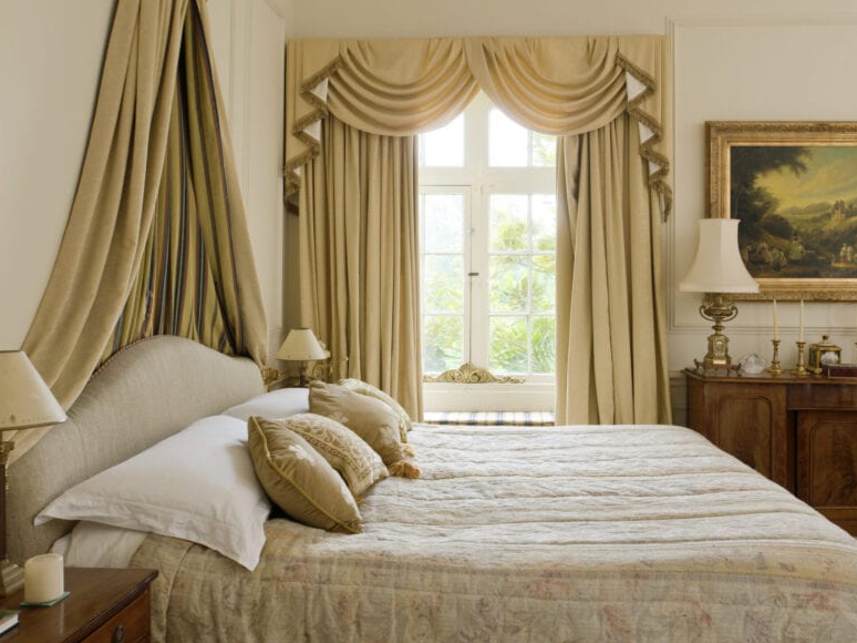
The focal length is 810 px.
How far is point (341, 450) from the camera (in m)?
2.568
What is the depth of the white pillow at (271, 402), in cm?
303.3
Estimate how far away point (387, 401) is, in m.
3.391
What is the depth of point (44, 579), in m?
1.691
